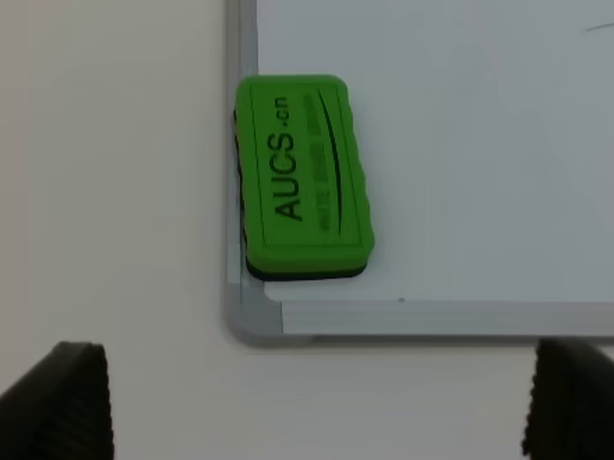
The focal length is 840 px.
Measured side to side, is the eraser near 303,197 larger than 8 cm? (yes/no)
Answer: No
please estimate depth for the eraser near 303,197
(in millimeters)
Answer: About 384 mm from the camera.
